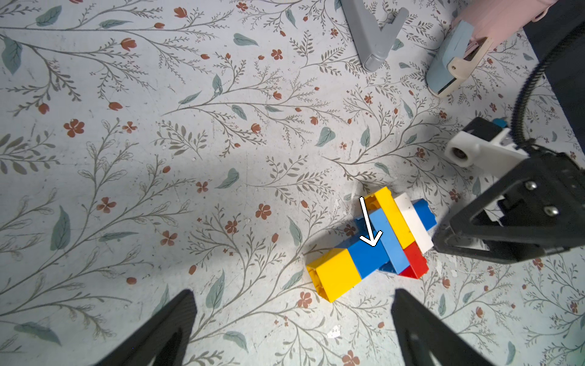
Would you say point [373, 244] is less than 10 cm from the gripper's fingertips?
no
